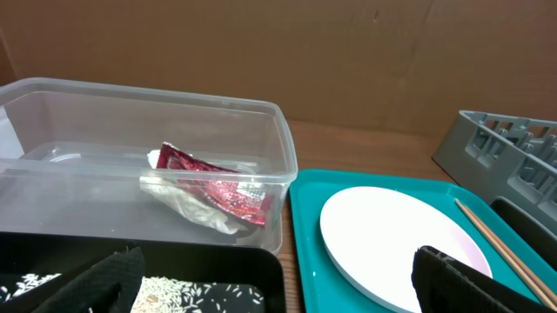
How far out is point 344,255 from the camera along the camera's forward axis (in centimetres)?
30.7

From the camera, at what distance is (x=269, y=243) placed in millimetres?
300

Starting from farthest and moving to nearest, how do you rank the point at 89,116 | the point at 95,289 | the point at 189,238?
the point at 89,116 > the point at 189,238 > the point at 95,289

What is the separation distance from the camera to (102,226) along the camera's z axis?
24.6cm

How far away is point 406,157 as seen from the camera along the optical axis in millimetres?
556

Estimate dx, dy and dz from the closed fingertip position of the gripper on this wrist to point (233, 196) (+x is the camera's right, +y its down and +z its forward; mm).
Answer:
(-39, 0, 152)

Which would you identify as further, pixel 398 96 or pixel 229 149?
pixel 398 96

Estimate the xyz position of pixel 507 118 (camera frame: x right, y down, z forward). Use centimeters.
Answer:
(44.4, -7.6, 54.4)

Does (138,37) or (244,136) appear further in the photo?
(138,37)

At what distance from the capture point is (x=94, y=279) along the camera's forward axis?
0.071m

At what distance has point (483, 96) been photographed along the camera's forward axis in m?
0.625

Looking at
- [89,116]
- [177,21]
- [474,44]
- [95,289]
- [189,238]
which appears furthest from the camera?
[474,44]

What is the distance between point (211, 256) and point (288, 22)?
0.448 meters

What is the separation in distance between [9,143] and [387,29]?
60.5cm

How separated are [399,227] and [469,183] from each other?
0.701 feet

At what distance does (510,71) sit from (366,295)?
61.2 centimetres

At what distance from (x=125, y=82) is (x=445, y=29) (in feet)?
2.132

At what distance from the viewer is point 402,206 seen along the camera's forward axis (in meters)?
0.386

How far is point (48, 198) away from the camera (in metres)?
0.225

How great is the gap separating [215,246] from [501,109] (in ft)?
2.359

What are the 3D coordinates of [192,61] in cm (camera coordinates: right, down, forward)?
(-17.3, -19.2, 56.1)

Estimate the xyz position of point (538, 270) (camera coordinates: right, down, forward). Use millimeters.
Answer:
(307, 135, 333)

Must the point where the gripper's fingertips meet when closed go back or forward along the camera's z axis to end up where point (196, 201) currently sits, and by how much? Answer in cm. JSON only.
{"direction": "forward", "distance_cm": 14.7}

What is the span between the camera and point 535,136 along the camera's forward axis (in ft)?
1.906

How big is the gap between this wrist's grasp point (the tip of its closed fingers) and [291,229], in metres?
0.252

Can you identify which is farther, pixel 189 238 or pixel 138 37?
pixel 138 37

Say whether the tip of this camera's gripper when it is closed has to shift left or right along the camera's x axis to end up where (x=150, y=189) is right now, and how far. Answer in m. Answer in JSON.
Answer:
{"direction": "left", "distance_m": 0.105}
